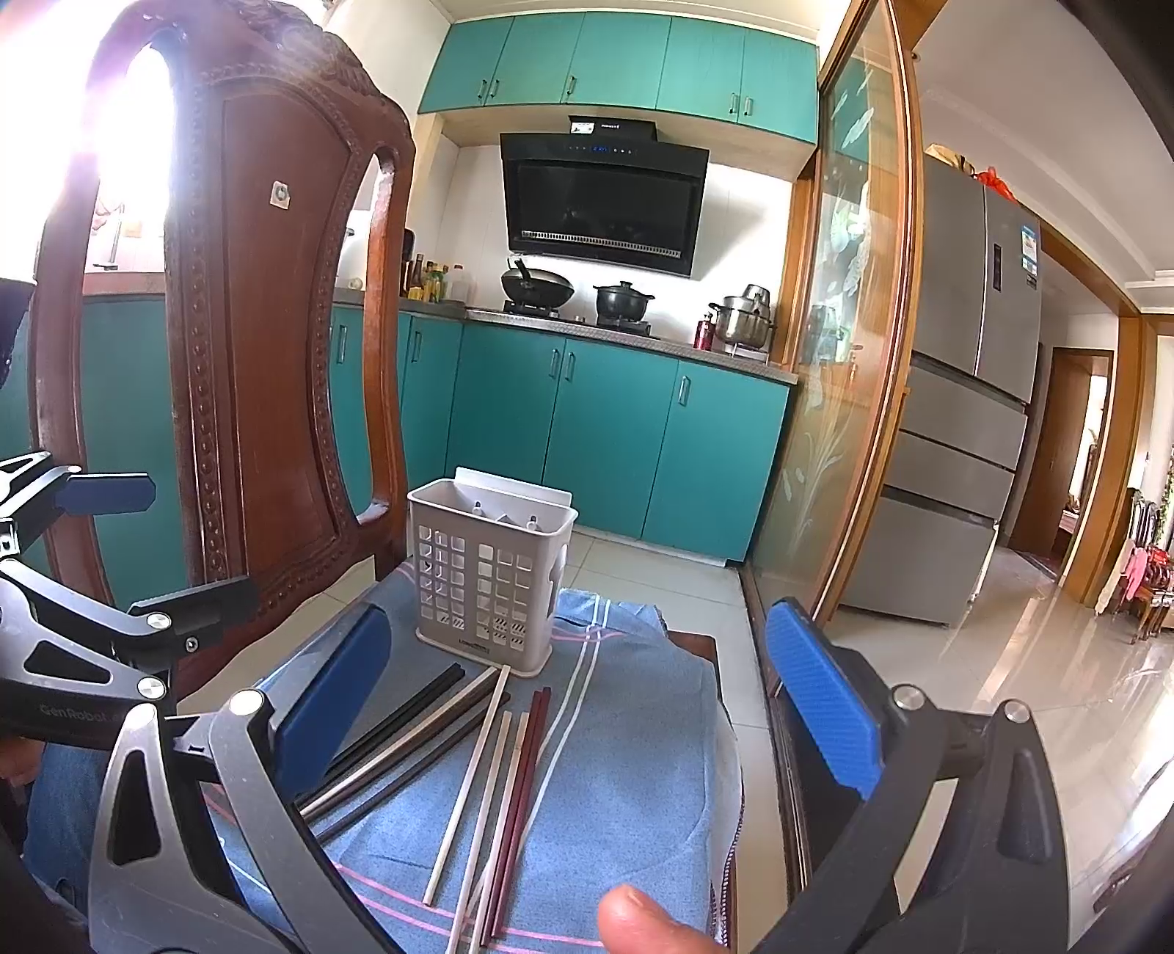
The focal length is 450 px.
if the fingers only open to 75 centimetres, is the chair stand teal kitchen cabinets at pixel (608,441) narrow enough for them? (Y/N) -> Y
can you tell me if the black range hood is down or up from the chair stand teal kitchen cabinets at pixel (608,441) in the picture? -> up
